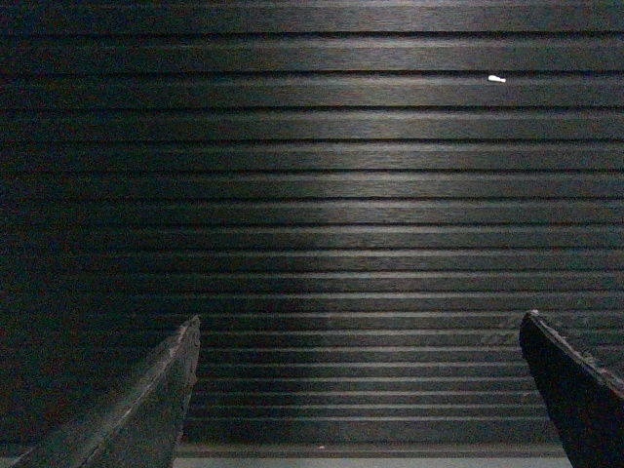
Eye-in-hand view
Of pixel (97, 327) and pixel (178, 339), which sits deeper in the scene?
Pixel (97, 327).
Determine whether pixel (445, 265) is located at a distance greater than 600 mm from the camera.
No.
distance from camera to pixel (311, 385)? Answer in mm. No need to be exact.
416 mm.
